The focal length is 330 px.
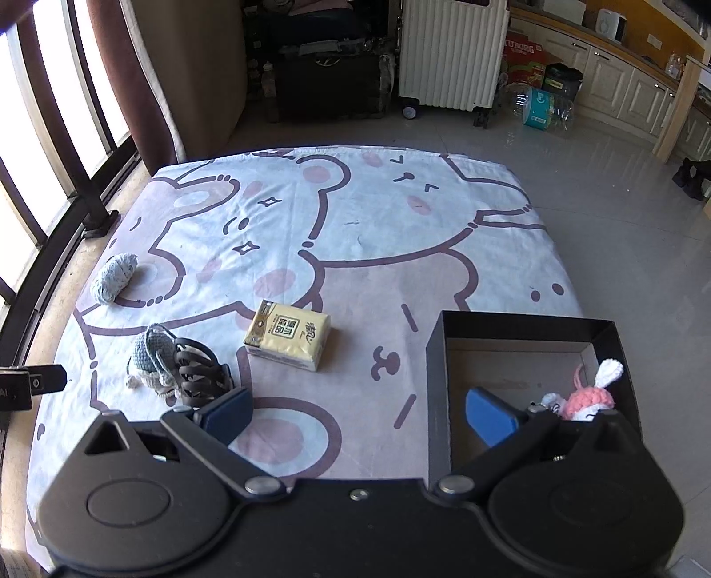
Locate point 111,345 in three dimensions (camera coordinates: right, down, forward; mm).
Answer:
(-319, 47, 331)

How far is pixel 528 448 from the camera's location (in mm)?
65

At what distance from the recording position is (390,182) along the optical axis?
500 mm

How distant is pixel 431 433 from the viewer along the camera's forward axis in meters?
0.270

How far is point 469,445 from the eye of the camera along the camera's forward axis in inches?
10.76

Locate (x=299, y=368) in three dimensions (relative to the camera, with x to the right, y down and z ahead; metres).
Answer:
(-0.061, 0.059, 0.318)

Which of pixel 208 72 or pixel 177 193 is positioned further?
pixel 208 72

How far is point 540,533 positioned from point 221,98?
1.087 meters

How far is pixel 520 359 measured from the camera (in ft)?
1.054

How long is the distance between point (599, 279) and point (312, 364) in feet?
2.272

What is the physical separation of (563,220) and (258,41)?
1.287 meters

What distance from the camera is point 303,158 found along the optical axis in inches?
20.91

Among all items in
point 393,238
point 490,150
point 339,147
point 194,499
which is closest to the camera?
point 194,499

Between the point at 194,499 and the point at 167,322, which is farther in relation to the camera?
the point at 167,322

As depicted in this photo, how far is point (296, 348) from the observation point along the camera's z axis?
30.2 cm

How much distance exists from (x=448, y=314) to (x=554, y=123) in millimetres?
1283

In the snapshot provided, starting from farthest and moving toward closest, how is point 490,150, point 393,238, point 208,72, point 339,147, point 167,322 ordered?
1. point 490,150
2. point 208,72
3. point 339,147
4. point 393,238
5. point 167,322

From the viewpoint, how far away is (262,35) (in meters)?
0.913

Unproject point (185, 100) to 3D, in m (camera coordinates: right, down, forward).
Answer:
(-0.385, -0.455, 0.541)

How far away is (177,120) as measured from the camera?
514 mm

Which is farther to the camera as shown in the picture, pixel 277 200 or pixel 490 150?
pixel 490 150

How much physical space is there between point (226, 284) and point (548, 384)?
384mm

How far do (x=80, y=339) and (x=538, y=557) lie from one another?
0.519 m
